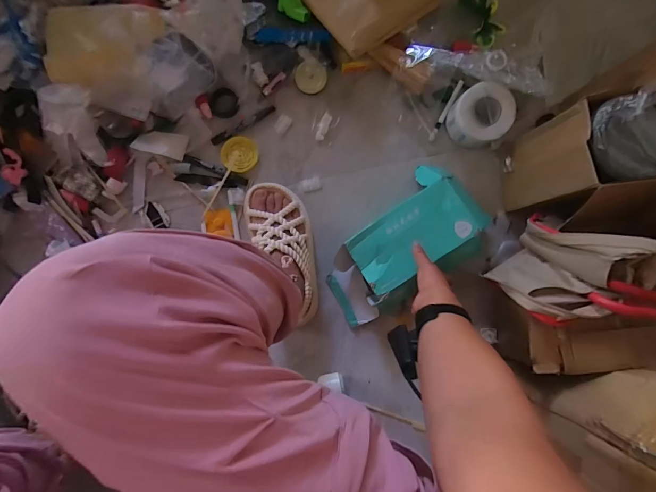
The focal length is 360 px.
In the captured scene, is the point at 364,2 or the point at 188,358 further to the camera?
the point at 364,2

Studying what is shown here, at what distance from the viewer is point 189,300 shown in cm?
21.8

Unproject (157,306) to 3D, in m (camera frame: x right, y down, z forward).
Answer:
(-0.097, 0.034, 0.202)

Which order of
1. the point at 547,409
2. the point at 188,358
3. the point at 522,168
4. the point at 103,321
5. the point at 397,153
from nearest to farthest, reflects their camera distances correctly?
the point at 103,321, the point at 188,358, the point at 547,409, the point at 522,168, the point at 397,153

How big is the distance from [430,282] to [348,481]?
1.003 ft

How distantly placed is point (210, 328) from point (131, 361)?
48 mm

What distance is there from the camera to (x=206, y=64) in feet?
1.989

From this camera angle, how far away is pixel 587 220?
0.592m

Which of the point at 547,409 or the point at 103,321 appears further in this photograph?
the point at 547,409

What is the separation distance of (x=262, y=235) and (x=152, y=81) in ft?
1.067

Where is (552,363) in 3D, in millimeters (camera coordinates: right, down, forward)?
(302, 158, 481)

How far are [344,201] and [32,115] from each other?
557 millimetres

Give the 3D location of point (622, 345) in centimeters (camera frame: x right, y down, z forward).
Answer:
(39.6, 13.3, 48.0)

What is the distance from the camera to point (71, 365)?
0.573 feet

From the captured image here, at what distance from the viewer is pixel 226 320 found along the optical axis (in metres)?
0.235

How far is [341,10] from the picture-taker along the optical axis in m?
0.608

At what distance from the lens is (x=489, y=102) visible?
2.005ft

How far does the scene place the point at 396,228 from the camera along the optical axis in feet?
2.016

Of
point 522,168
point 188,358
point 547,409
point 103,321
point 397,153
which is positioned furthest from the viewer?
point 397,153

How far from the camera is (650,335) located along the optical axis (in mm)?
475

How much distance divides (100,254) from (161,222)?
0.480 metres

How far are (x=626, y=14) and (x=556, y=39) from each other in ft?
0.491

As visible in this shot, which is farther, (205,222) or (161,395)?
(205,222)
